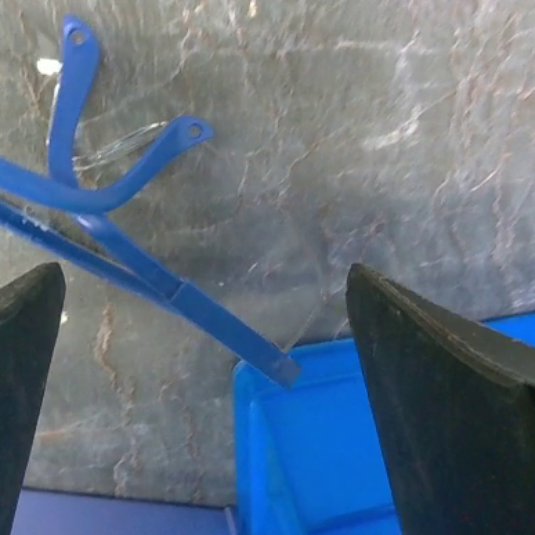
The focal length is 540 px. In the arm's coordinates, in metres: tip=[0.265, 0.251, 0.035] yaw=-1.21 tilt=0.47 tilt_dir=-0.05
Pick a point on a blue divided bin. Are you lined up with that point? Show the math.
Blue divided bin: pixel (313, 480)
Spot straight below the gripper: (187, 238)
Gap right in the image ≈ 0.026 m
Gap up in the image ≈ -0.051 m
Image right, in the arm's axes = (cos(yaw), sin(yaw)) = (cos(-1.21), sin(-1.21)) = (0.353, -0.936)
Image up, in the arm's axes = (-sin(yaw), cos(yaw)) = (0.936, 0.353)
Move = gap right × image right + gap up × image up = 0.026 × (0.353, -0.936) + (-0.051) × (0.936, 0.353) = (-0.039, -0.042) m
Goal = tip + move = (0.265, 0.251) + (-0.039, -0.042) = (0.226, 0.209) m
Distance to move = √((-0.039)² + (-0.042)²) = 0.057 m
Lined up (within 0.02 m)? 0.057 ≥ 0.02, so no
